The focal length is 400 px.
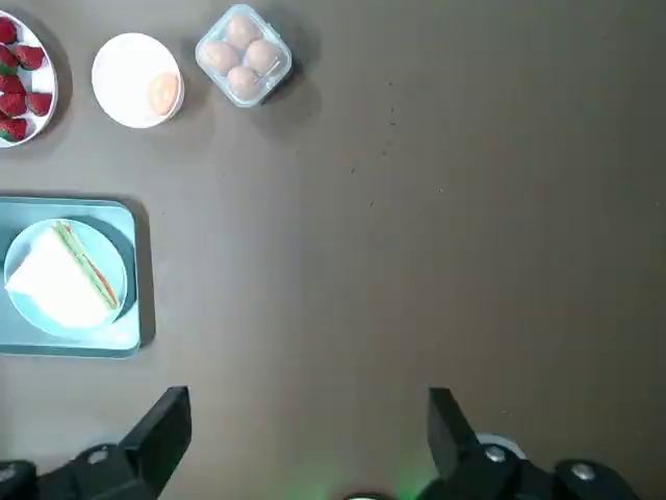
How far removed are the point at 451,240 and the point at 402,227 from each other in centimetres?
7.6

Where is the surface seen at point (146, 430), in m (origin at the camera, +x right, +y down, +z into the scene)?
(-0.051, 0.049, 0.109)

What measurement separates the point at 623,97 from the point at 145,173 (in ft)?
2.285

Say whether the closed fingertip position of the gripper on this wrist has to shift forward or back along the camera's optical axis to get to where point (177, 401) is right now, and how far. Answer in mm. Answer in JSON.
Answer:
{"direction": "back", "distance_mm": 28}

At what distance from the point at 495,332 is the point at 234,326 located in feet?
1.352

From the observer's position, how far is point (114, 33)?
22.07 inches

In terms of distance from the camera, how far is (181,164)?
0.592 metres

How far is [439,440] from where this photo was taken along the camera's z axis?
0.124 meters

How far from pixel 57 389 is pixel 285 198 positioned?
1.639 feet

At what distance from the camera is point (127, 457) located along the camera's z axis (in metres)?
0.101

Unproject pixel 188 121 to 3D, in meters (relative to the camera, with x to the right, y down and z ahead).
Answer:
(-0.211, -0.189, 0.581)

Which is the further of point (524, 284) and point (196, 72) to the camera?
point (524, 284)

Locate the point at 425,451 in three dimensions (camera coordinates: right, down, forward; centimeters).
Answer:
(15.3, 33.6, 67.4)

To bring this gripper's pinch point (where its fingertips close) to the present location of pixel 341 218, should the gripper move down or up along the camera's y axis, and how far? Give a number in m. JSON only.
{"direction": "up", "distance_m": 0.105}

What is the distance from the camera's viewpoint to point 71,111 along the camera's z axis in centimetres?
58.1

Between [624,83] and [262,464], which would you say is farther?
[262,464]

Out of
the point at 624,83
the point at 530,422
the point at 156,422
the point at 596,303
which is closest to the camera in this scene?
the point at 156,422

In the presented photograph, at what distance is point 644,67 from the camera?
21.82 inches

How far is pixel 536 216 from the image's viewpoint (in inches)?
23.46

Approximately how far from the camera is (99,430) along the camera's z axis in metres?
0.678

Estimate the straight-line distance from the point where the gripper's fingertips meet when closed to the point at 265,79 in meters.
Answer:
0.474

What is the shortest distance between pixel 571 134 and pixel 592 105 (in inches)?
1.85

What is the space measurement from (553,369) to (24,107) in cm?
88.6

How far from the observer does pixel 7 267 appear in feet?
1.955

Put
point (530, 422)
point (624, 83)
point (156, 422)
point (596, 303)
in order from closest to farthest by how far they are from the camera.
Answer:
1. point (156, 422)
2. point (624, 83)
3. point (596, 303)
4. point (530, 422)

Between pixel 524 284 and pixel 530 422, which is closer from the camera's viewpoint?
pixel 524 284

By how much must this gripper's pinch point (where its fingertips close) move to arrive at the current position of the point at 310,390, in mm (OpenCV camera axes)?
(-30, 171, 501)
